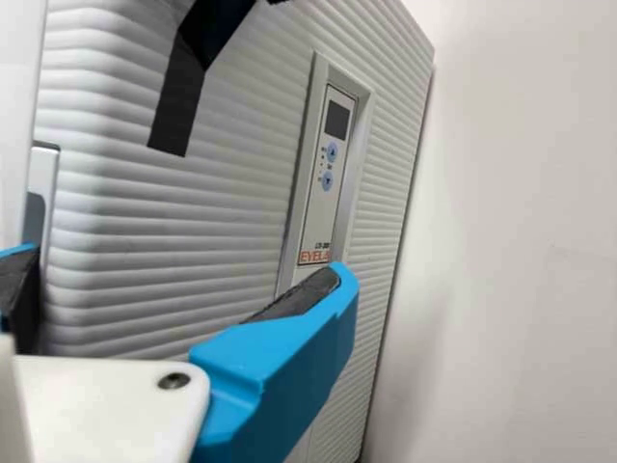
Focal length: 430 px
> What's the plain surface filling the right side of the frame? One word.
Wall
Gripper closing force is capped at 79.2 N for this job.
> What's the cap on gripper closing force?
79.2 N
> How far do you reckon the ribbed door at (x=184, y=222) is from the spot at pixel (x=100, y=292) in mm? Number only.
42
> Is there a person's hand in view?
No, there's no hand in view.
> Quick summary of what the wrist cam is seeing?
A blue-and-white gripper is in front of a white ribbed appliance with a small control panel, next to a plain pale wall.
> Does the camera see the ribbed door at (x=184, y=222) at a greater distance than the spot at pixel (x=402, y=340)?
no
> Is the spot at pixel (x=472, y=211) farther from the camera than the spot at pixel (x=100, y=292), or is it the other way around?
spot at pixel (x=472, y=211)
